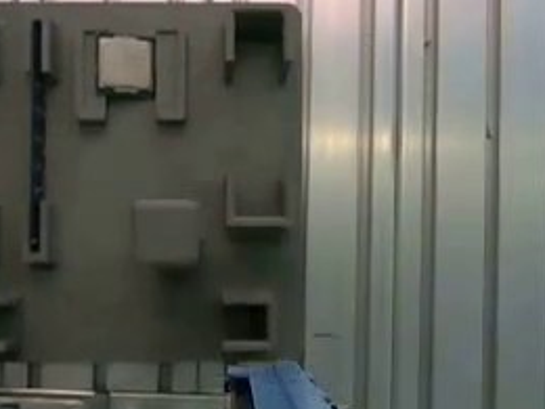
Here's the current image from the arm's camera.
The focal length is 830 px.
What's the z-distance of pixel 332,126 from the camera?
The depth is 521 millimeters.
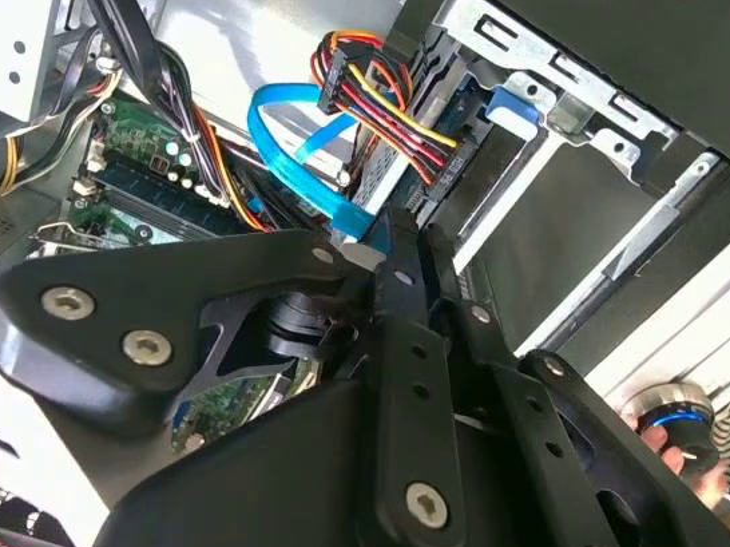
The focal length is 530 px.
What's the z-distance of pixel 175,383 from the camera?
The depth is 71 millimeters.
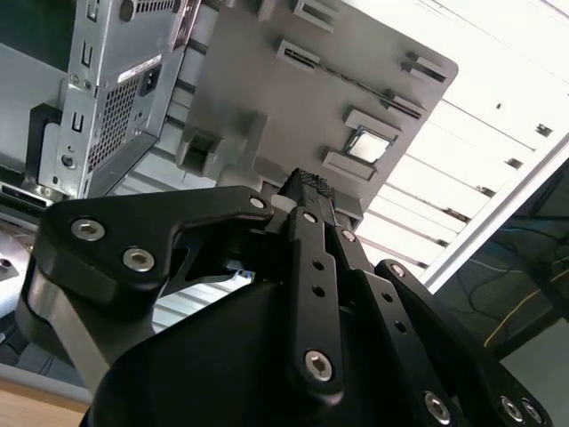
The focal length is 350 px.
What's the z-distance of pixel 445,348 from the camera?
The depth is 99 millimeters.
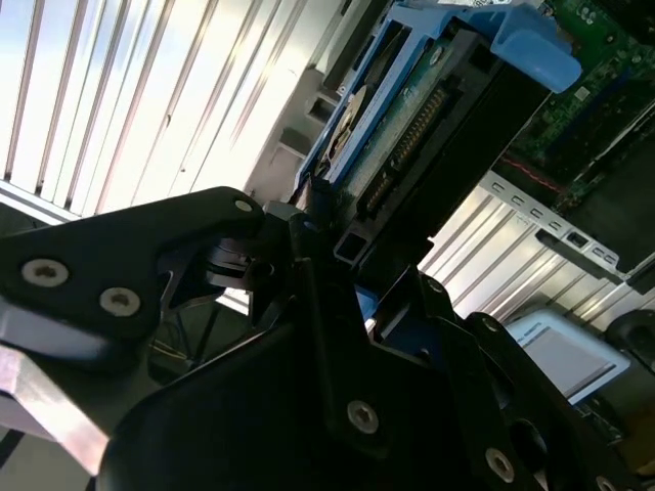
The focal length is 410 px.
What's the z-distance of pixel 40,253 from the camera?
The depth is 72 millimeters.
